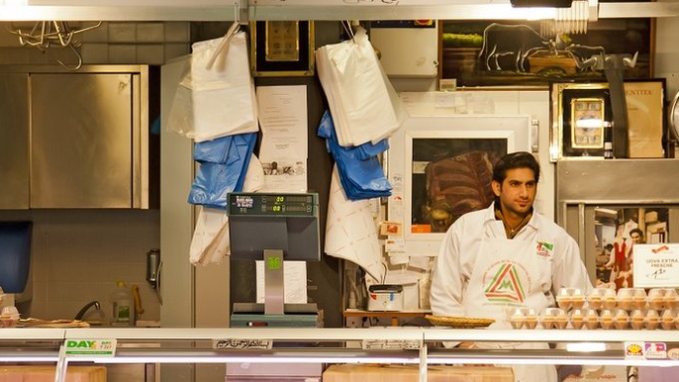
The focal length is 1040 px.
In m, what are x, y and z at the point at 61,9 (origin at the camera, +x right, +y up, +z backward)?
(-1.13, 0.74, -4.15)

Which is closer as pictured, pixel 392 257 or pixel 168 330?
pixel 168 330

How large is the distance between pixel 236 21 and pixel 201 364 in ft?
4.89

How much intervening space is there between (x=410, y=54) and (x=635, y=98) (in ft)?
4.65

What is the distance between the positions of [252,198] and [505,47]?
332 cm

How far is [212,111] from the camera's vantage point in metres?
4.88

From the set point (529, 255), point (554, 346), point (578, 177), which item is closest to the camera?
point (554, 346)

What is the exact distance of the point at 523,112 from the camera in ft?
21.7

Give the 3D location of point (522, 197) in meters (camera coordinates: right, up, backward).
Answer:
(0.91, -0.03, -5.24)

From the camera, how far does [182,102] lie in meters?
4.96

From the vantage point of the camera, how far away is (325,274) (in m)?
5.46

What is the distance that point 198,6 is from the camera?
425cm

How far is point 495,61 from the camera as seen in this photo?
6635 millimetres

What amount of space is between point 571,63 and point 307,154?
2080mm

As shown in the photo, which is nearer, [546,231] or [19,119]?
[546,231]

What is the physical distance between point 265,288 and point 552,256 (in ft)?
6.48

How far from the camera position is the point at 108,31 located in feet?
22.2

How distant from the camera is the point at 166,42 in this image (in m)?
6.72

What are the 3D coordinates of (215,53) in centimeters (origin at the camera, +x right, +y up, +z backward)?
(-58, 64, -481)

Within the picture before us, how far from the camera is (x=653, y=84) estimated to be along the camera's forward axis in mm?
6479

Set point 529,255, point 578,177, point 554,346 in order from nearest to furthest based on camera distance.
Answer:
1. point 554,346
2. point 529,255
3. point 578,177

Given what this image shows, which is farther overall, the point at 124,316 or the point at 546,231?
the point at 124,316

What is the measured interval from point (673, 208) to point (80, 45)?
391 centimetres
